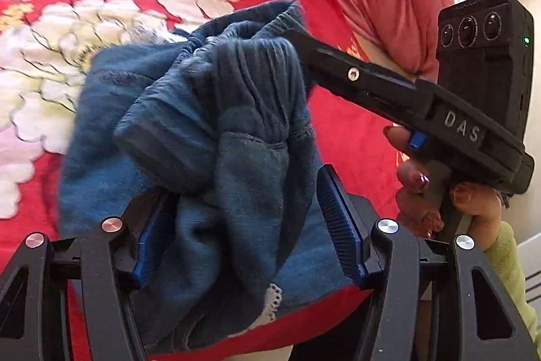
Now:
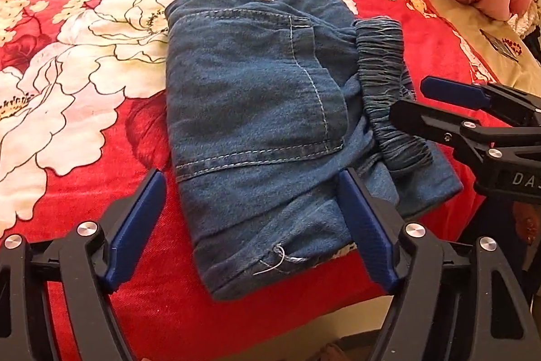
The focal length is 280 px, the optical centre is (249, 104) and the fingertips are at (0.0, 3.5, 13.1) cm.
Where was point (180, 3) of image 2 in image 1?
[106, 55]
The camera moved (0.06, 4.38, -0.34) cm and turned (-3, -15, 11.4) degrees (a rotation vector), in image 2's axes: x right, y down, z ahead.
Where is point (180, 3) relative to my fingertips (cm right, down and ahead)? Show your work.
Same point in image 1: (106, 55)
Lens distortion: too large to triangulate
Depth by eye ~ 18.7 cm
Right of the camera ~ -4.9 cm
Down from the camera ~ -7.2 cm
From the fingertips = (right, down, depth) - fingertips = (-4.9, -7.2, 18.7) - (0.0, 3.5, 13.1) = (-4.9, -10.7, 5.6) cm
Between the fingers? no
